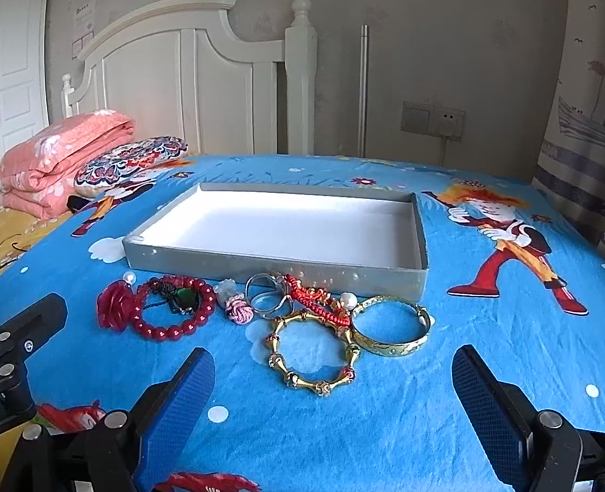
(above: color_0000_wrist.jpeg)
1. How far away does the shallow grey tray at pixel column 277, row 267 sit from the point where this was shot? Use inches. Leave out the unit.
10.6
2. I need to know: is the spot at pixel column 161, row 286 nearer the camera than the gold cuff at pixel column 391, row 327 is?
No
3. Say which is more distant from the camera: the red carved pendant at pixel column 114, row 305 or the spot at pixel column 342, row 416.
red carved pendant at pixel column 114, row 305
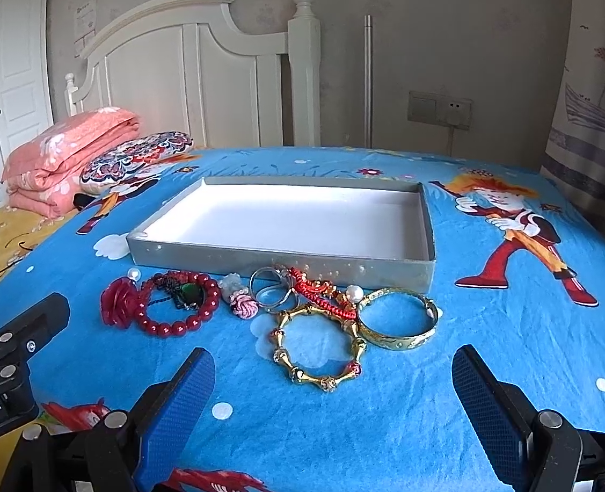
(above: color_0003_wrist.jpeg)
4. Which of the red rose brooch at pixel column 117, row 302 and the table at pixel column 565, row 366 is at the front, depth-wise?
table
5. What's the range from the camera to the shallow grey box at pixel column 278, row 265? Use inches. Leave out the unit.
10.5
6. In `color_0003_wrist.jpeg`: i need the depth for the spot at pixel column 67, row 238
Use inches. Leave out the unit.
15.7
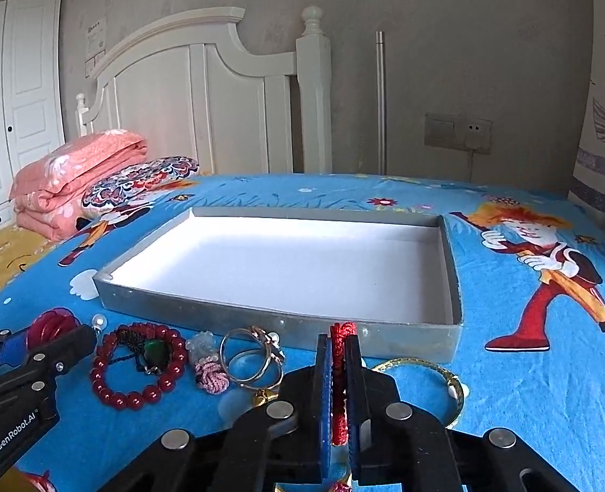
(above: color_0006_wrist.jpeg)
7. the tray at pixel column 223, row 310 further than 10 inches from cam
No
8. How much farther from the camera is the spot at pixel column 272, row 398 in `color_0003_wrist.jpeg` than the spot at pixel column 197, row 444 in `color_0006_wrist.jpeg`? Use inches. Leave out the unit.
4.8
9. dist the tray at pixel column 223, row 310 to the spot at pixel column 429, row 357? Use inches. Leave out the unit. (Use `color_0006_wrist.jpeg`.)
5.2
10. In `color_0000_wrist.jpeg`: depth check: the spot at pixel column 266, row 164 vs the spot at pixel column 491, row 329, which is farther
spot at pixel column 266, row 164
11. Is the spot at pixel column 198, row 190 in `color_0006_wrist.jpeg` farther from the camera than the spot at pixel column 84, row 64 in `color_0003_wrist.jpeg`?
No
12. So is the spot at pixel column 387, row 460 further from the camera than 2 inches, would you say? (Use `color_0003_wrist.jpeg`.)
Yes
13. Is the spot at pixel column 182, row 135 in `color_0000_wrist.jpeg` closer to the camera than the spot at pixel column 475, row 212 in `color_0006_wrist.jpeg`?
No
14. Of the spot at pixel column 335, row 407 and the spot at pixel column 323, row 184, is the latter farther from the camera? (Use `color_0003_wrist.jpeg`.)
Yes
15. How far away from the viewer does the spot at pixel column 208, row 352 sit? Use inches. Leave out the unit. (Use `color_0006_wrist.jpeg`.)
7.8
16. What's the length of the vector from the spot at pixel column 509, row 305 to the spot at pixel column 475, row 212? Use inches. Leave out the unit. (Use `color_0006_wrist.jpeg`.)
8.3
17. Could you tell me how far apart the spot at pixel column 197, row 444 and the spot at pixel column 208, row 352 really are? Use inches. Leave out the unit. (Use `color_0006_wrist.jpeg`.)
5.6
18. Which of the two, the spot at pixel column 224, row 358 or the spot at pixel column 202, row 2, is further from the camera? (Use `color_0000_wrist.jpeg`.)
spot at pixel column 202, row 2
